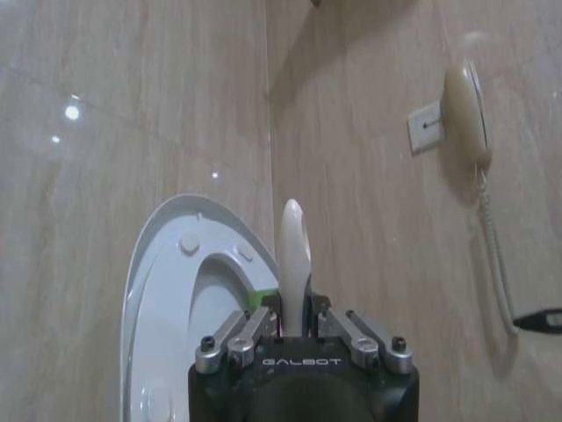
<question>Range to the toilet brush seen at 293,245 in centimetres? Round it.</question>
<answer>19</answer>
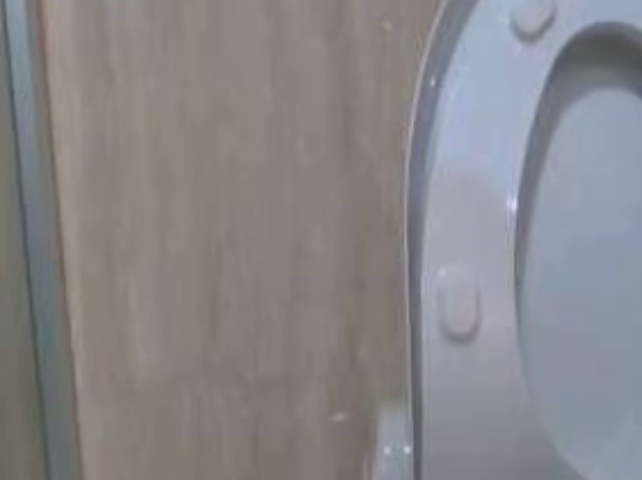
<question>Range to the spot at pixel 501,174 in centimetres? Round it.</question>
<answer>67</answer>
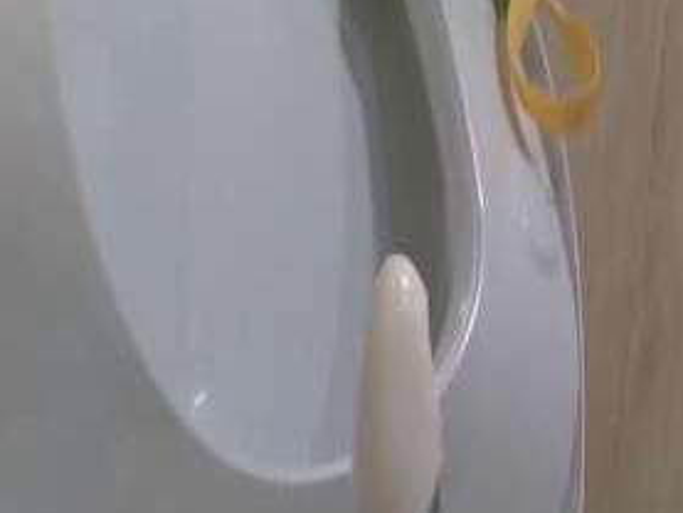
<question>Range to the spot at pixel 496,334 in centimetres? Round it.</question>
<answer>36</answer>
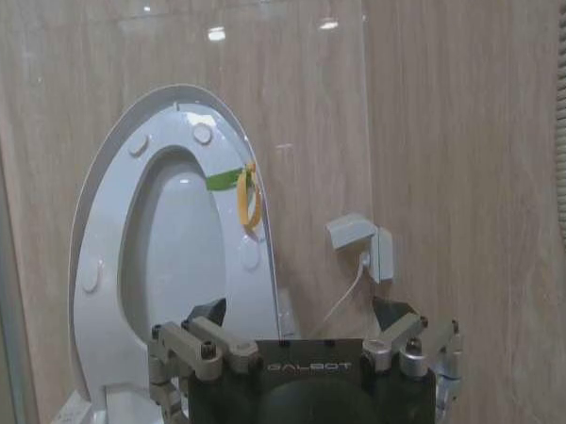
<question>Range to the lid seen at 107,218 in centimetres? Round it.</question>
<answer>62</answer>
